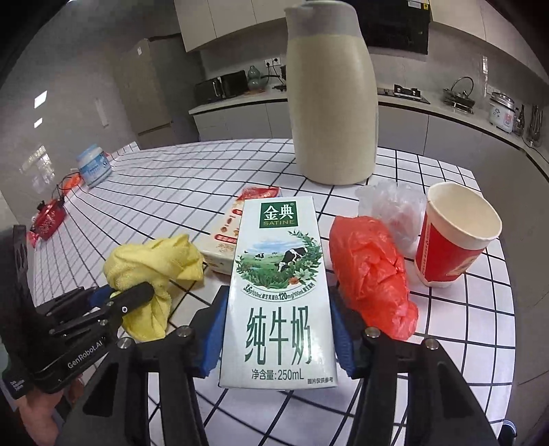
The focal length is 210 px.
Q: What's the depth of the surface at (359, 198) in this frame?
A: 18.9 centimetres
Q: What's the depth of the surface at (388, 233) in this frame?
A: 13.9 centimetres
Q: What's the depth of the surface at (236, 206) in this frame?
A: 22.8 centimetres
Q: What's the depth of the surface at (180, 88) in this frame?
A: 157.6 centimetres
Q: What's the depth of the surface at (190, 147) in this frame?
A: 52.7 centimetres
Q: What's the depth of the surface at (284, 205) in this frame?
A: 13.7 centimetres
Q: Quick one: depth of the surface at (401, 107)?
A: 97.5 centimetres
